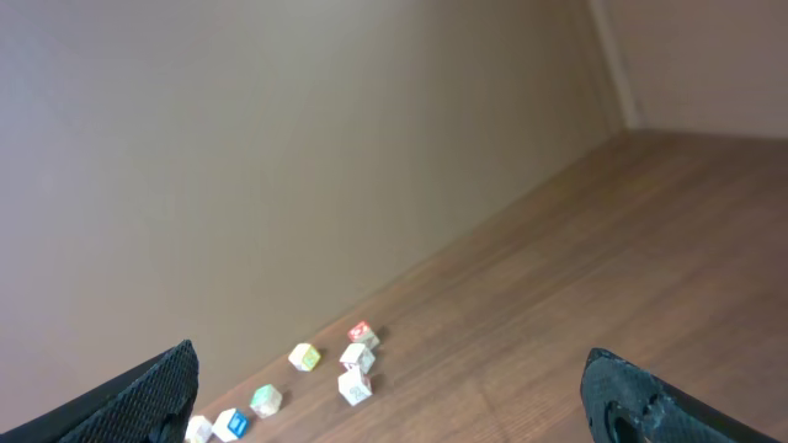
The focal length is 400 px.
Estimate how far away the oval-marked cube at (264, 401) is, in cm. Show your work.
True size ≈ 4.1 cm
Opposite edges: (255, 412), (276, 390)
Apparent size = √((276 − 255)² + (412 − 390)²) = 30 px
Depth = focal length × true size ÷ apparent size = 400 × 4.1 ÷ 30 = 54.7 cm
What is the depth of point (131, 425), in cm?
7.2
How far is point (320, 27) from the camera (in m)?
0.575
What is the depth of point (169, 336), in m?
0.653
